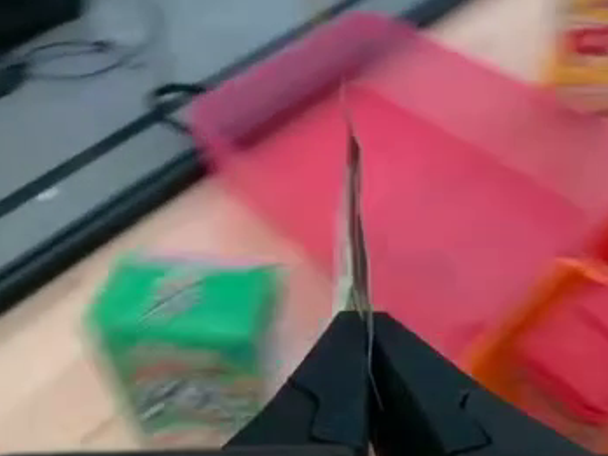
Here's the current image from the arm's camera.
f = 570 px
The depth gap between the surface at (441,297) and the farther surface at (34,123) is 153.8 centimetres.
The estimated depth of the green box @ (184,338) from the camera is 22.6 centimetres.
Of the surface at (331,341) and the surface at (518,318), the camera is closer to the surface at (331,341).
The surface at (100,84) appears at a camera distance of 200.6 centimetres.
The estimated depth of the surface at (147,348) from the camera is 23.7 centimetres.
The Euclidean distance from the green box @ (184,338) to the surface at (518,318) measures 16.2 centimetres.
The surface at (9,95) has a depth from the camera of 201.0 centimetres.
